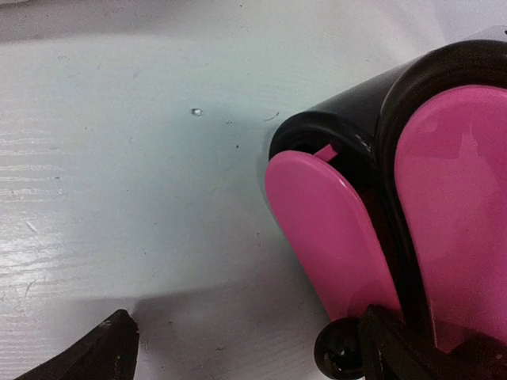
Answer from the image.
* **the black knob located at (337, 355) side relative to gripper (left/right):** right
